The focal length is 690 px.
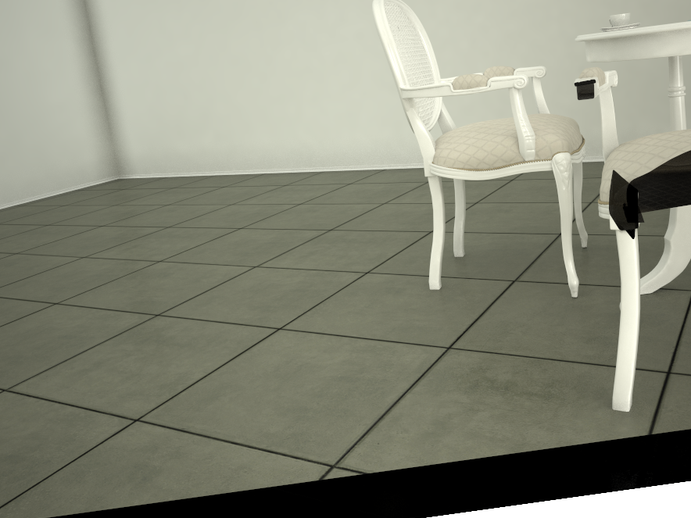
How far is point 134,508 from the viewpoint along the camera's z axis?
1.66 meters

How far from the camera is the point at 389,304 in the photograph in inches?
95.5

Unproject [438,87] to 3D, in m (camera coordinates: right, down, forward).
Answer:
(0.30, -0.56, 2.21)

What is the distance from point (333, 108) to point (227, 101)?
3.62 feet

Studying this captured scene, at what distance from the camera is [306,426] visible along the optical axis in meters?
1.70

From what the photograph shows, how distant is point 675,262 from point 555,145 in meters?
0.53

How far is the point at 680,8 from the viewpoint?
3.96 metres

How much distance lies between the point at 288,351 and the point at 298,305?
0.41 m

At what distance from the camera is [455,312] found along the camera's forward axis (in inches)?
89.1

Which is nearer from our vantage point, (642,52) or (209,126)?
(642,52)

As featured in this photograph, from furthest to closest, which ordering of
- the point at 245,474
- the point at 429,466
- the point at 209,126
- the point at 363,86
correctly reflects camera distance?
the point at 209,126
the point at 363,86
the point at 429,466
the point at 245,474

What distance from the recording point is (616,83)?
1.72m

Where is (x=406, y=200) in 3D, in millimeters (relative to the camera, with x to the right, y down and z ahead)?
(361, -349, 4090)

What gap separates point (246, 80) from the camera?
5.83 m

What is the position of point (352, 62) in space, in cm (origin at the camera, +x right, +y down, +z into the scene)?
(5, -152, 524)

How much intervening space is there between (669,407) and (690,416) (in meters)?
0.05

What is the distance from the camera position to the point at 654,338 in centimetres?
188

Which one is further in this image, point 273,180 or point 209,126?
point 209,126

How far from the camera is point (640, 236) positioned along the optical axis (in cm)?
278

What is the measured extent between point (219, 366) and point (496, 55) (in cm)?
335

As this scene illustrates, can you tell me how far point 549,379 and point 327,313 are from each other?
2.93 feet

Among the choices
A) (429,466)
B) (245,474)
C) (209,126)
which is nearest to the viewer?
(245,474)

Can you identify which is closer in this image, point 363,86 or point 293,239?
point 293,239
